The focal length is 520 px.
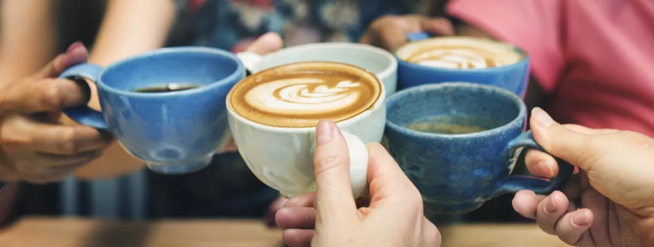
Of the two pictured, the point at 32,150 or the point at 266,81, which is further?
the point at 32,150

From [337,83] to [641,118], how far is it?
1.31 feet

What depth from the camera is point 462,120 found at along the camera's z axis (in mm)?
489

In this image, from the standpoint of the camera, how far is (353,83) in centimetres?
44

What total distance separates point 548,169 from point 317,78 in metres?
0.20

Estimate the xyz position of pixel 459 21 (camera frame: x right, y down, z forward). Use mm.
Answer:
(189, -146, 742)

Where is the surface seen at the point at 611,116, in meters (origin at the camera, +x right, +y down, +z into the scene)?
(0.35, -0.01, 0.64)

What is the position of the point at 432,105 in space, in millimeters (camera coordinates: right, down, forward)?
(99, -17, 486)

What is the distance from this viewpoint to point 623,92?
64 cm

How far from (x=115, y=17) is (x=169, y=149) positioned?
400 millimetres

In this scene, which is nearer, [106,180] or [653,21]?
[653,21]

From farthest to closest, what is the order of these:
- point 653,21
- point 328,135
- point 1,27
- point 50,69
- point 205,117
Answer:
1. point 1,27
2. point 653,21
3. point 50,69
4. point 205,117
5. point 328,135

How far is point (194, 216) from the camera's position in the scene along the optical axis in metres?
0.89

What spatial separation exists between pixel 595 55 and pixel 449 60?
0.80 ft

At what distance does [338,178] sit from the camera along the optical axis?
1.09 ft

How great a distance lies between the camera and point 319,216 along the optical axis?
1.12ft

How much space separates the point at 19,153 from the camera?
1.90 ft

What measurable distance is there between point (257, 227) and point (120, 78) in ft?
0.97

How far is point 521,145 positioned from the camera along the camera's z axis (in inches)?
15.7

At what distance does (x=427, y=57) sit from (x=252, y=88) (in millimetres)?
214

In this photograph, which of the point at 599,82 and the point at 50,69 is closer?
the point at 50,69

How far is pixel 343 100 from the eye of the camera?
0.41m

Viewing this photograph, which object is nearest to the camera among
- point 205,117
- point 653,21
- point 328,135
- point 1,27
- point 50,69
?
point 328,135
